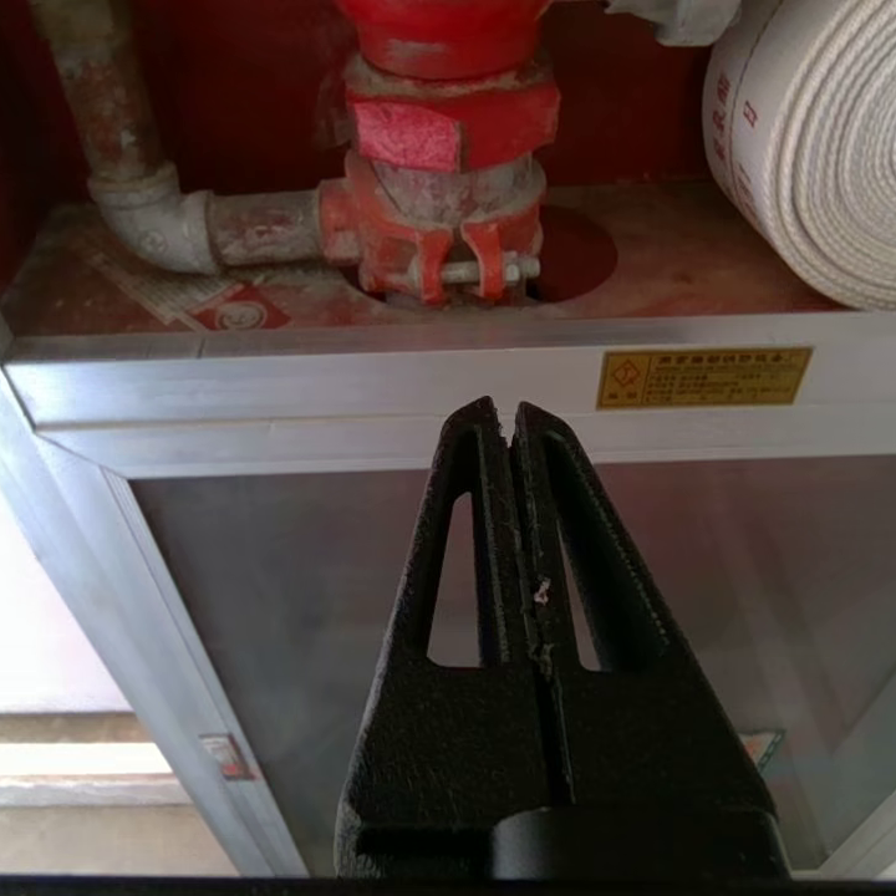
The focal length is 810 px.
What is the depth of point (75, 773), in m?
1.116
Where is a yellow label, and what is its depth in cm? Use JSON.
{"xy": [703, 376], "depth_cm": 35.9}
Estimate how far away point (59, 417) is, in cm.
37.8
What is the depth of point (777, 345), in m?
0.346
